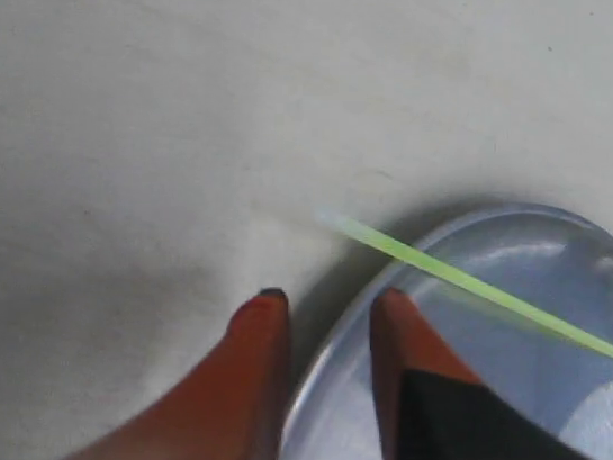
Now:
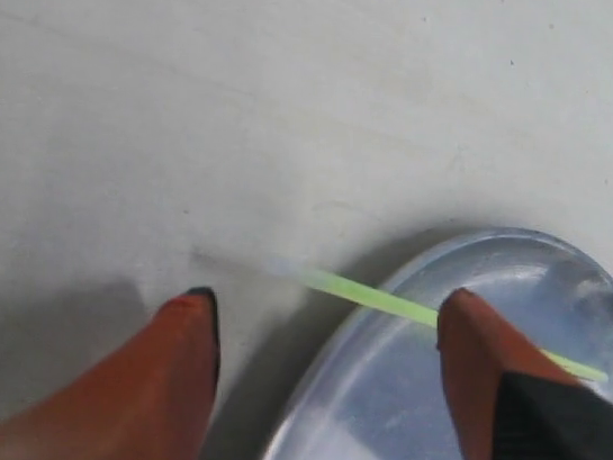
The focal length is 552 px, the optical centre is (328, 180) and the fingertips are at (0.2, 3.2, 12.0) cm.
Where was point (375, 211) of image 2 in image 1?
[411, 181]
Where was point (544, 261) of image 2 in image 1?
[568, 237]
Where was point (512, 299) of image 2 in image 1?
[535, 268]
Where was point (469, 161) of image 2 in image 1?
[503, 141]
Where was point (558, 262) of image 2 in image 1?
[581, 239]
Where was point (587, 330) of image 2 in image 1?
[607, 303]
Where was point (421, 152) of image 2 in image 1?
[457, 130]
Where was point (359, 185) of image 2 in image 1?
[398, 156]
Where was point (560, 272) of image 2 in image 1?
[583, 248]
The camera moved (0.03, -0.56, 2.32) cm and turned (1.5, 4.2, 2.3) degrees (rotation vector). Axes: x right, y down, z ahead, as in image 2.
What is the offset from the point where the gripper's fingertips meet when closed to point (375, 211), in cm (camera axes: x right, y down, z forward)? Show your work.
Same point in image 1: (411, 181)
Lens distortion: small
Without the rotation = (411, 181) rotated by (-1.5, -4.2, -2.3) degrees = (370, 193)
Disparity in y = 193 - 211 = -18 px
Pixels from centre = 193 - 180 = 13 px
Depth = (focal length × move down - pixels from centre × move ahead) / disparity = (552 × (-0.56) - 13 × 2.32) / (-18) = (-309.12 - 30.16) / (-18) = -339.28 / (-18) = 18.8 cm
Right of the camera = (x - centre x) × depth / focal length = (375 - 328) × 18.8 / 552 = 1.6 cm
Down from the camera = (y - centre y) × depth / focal length = (211 - 180) × 18.8 / 552 = 1.1 cm
Offset = (right, down, depth) - fingertips = (1.6, 1.1, 18.8) - (0.2, 3.2, 12.0) = (1.4, -2.1, 6.8) cm
Between the fingers? no
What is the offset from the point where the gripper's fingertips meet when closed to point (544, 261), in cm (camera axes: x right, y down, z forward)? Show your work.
Same point in image 1: (568, 237)
Lens distortion: small
Without the rotation = (568, 237) rotated by (-1.5, -4.2, -2.3) degrees = (524, 241)
Disparity in x = 524 - 544 = -20 px
Pixels from centre = 524 - 328 = 196 px
Depth = (focal length × move right - pixels from centre × move ahead) / disparity = (552 × 0.03 - 196 × 2.32) / (-20) = (16.56 - 454.72) / (-20) = -438.16 / (-20) = 21.9 cm
Right of the camera = (x - centre x) × depth / focal length = (544 - 328) × 21.9 / 552 = 8.6 cm
Down from the camera = (y - centre y) × depth / focal length = (261 - 180) × 21.9 / 552 = 3.2 cm
Offset = (right, down, depth) - fingertips = (8.6, 3.2, 21.9) - (0.2, 3.2, 12.0) = (8.4, 0.0, 9.9) cm
Between the fingers? no
